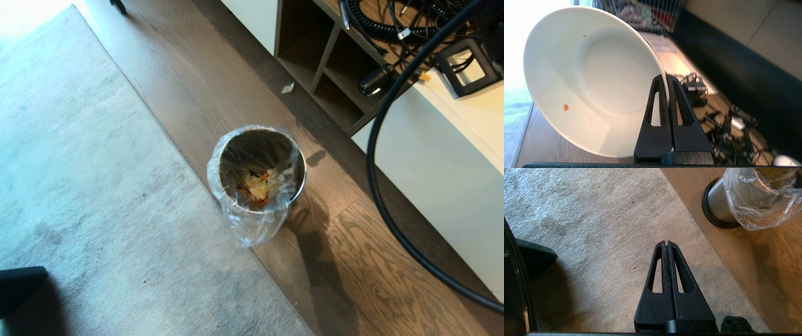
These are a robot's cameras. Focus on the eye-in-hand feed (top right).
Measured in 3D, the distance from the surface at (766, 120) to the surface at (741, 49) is 32 cm.
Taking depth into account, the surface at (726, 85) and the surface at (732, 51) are 17 cm apart.
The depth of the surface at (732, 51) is 72 cm.
